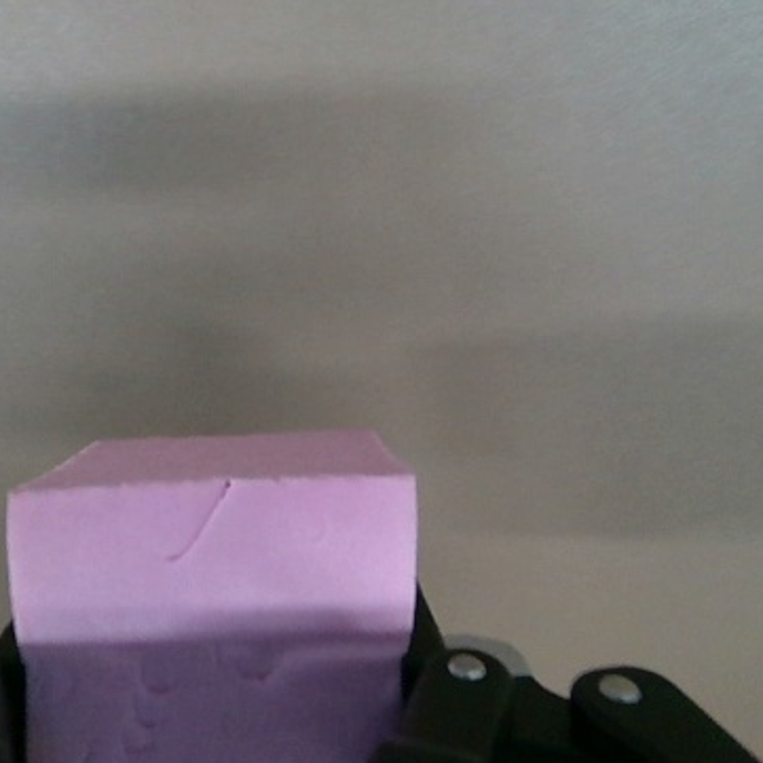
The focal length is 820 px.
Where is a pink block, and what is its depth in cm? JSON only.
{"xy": [212, 586], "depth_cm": 11.6}
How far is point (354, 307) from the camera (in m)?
0.27
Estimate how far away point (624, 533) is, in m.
0.27
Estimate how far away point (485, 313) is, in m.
0.26
